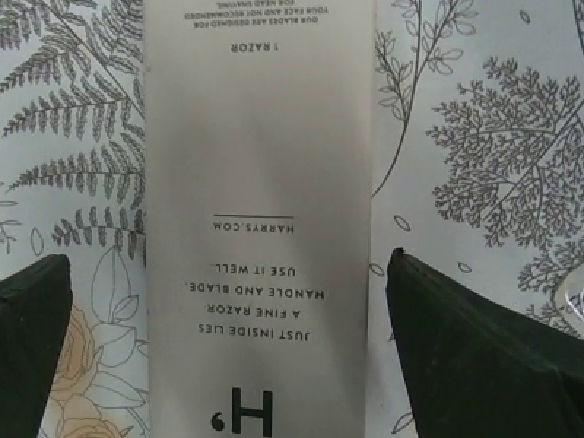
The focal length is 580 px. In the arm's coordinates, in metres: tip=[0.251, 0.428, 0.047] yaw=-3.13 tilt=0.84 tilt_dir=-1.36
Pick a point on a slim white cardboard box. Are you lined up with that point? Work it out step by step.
Slim white cardboard box: pixel (260, 5)
Spot straight below the gripper: (228, 268)
Gap right in the picture ≈ 0.010 m
Gap up in the picture ≈ 0.064 m
Picture right, in the arm's axes = (cos(yaw), sin(yaw)) = (cos(-3.13), sin(-3.13)) = (-1.000, -0.012)
Picture up, in the arm's axes = (-sin(yaw), cos(yaw)) = (0.012, -1.000)
Move = gap right · picture right + gap up · picture up = 0.010 · (-1.000, -0.012) + 0.064 · (0.012, -1.000) = (-0.009, -0.064) m
Goal = tip + move = (0.251, 0.428) + (-0.009, -0.064) = (0.242, 0.364) m
Distance to move = √((-0.009)² + (-0.064)²) = 0.065 m
Lined up (within 0.02 m)? 0.065 ≥ 0.02, so no
